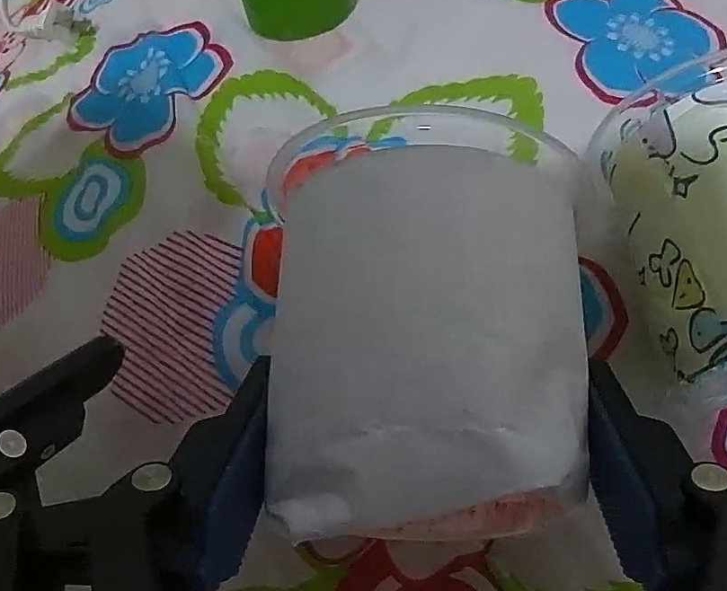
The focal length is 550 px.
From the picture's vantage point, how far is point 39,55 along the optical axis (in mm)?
245

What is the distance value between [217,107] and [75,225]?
72 millimetres

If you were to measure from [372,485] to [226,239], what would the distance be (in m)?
0.11

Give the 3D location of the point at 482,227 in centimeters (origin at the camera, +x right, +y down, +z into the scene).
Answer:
(2.0, -1.2, 9.3)

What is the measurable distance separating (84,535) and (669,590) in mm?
86

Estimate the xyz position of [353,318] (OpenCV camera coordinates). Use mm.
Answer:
(-2, 4, 92)

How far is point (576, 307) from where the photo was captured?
9.9 cm

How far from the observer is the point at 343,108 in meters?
0.20

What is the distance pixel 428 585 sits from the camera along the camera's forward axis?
12.5 cm

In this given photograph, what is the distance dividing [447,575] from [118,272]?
13.8cm

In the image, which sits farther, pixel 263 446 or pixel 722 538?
pixel 263 446

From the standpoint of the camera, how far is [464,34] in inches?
8.18

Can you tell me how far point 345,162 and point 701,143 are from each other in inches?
3.00

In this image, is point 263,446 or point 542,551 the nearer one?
point 263,446

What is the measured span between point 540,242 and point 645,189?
40 mm

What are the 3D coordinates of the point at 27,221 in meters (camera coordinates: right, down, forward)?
(-0.136, -0.025, 0.192)

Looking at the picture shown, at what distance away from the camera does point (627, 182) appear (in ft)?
0.40

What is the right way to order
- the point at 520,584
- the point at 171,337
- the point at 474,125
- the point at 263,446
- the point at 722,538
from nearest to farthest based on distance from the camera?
the point at 722,538
the point at 263,446
the point at 520,584
the point at 171,337
the point at 474,125

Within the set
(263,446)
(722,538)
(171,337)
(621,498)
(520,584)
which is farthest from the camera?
(171,337)

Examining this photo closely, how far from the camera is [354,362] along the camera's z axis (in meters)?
0.09

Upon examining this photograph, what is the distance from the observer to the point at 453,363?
8.6 centimetres

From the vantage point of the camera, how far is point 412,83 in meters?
0.20

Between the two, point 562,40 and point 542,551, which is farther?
point 562,40
